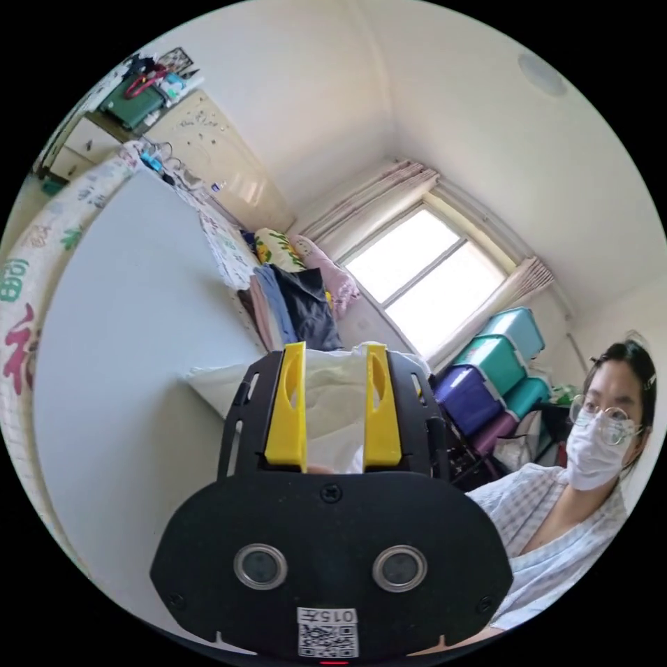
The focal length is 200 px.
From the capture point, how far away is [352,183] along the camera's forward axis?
2.15m

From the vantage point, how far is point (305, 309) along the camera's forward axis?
644mm

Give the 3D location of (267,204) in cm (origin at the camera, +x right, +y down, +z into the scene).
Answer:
(-75.2, -147.5, 189.2)

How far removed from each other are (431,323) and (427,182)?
5.830 ft

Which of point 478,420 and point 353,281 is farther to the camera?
point 353,281

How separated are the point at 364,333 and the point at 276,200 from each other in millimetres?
1819

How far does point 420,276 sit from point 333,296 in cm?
111.9

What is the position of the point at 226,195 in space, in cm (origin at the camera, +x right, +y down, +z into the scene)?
(-103.9, -134.5, 146.1)

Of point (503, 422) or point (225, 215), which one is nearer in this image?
point (503, 422)

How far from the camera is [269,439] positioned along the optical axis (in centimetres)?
6.5

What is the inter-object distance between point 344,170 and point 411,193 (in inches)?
36.98

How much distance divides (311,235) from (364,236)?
0.60m

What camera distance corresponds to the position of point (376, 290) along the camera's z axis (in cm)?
212.9

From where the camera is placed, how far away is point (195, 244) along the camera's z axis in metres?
0.56

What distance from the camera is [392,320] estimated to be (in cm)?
186.3

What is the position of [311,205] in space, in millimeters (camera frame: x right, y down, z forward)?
(-301, -1695, 2283)

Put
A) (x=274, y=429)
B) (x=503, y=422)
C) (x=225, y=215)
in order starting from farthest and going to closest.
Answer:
(x=225, y=215)
(x=503, y=422)
(x=274, y=429)

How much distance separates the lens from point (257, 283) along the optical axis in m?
0.63

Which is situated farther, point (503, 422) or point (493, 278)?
point (493, 278)

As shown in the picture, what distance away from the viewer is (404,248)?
84.23 inches

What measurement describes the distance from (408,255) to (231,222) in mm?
1948

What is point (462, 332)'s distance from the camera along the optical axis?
1463mm

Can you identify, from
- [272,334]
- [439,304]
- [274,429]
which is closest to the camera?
[274,429]
